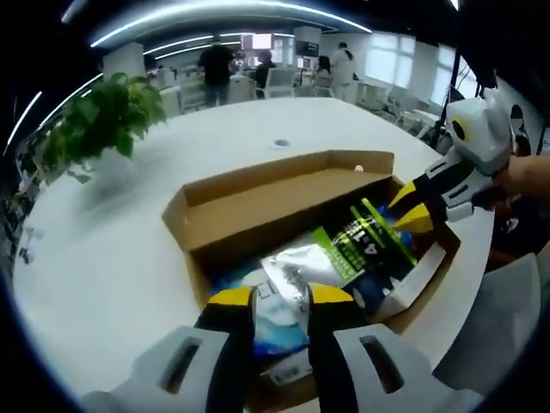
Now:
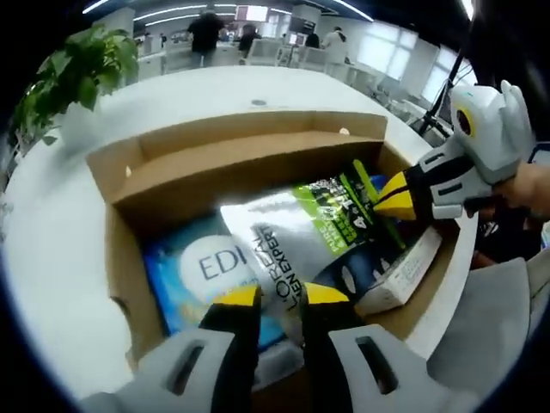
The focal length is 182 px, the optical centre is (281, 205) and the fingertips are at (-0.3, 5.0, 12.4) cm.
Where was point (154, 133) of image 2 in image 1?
[197, 185]
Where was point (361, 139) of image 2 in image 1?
[372, 179]
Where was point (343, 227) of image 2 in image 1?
[353, 258]
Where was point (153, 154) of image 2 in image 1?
[198, 201]
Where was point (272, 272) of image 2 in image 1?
[298, 298]
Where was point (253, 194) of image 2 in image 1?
[284, 237]
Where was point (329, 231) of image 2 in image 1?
[341, 263]
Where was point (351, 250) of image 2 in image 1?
[361, 275]
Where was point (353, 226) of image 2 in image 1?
[363, 255]
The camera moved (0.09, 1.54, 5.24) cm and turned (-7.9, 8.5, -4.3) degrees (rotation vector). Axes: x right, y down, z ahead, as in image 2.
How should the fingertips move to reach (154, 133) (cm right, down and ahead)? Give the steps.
Match in image 1: (197, 185)
Lens distortion: too large to triangulate
Estimated depth ≈ 18.7 cm
Right of the camera ≈ -17.2 cm
Down from the camera ≈ -9.6 cm
From the fingertips = (right, down, depth) − fingertips = (-17.2, -9.6, 18.7) − (-0.3, 5.0, 12.4) = (-16.9, -14.6, 6.3) cm
Between the fingers? no
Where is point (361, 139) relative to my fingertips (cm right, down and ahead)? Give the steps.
Match in image 1: (372, 179)
Lens distortion: too large to triangulate
Estimated depth ≈ 18.5 cm
Right of the camera ≈ 9.1 cm
Down from the camera ≈ -7.5 cm
From the fingertips = (right, down, depth) − fingertips = (9.1, -7.5, 18.5) − (-0.3, 5.0, 12.4) = (9.4, -12.5, 6.1) cm
Between the fingers? no
